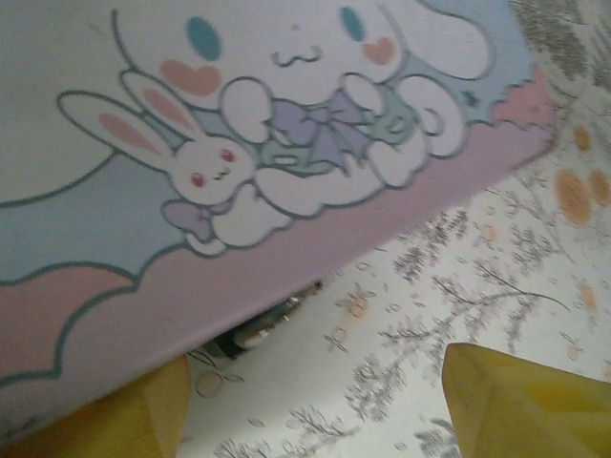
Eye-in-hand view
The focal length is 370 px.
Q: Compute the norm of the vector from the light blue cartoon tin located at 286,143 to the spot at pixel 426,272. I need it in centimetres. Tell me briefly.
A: 12.6 cm or so.
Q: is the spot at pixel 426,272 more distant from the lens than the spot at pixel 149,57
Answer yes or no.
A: Yes
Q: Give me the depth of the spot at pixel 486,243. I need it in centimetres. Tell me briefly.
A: It's about 20.0 cm away.
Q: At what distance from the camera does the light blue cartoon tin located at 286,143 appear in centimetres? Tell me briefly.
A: Estimated at 7.1 cm.
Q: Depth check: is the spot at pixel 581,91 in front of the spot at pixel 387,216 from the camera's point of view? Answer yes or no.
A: No
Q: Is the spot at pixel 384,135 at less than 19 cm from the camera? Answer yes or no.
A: Yes
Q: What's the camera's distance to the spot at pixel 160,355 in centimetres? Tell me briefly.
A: It's about 6.6 cm away.
